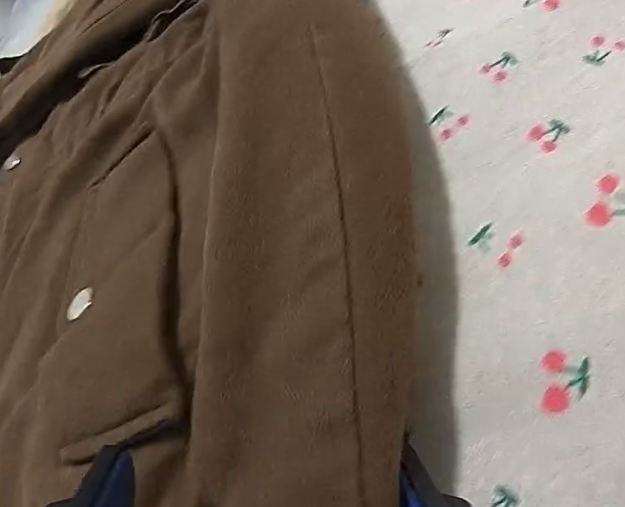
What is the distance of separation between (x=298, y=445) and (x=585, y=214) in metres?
0.09

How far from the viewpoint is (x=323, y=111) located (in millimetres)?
140

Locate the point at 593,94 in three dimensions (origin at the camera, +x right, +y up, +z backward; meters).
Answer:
(0.084, 0.049, -0.130)

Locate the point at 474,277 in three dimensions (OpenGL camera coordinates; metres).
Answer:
(0.043, -0.005, -0.130)

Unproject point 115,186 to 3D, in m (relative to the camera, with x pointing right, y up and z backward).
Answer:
(-0.088, 0.032, -0.217)

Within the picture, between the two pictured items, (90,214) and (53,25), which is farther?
(53,25)

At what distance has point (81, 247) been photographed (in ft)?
0.69

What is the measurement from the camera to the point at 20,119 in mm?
380

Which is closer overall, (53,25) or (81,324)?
(81,324)

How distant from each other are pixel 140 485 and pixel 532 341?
0.366 feet

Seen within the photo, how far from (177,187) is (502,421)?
13.5cm

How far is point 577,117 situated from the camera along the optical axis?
131 mm

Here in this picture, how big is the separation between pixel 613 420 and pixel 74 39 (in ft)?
1.35

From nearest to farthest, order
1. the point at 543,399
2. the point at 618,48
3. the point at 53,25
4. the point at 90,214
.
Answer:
the point at 543,399
the point at 618,48
the point at 90,214
the point at 53,25

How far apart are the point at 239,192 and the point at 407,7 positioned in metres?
0.12

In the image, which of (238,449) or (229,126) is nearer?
(238,449)

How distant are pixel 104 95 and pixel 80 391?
0.676ft

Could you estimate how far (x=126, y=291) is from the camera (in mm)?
164

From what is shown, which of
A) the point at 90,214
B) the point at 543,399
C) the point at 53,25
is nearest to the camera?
the point at 543,399

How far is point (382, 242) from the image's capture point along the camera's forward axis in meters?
0.12

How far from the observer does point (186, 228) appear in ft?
0.55

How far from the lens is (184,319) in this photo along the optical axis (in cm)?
14.7

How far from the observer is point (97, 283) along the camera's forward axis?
18.3 cm
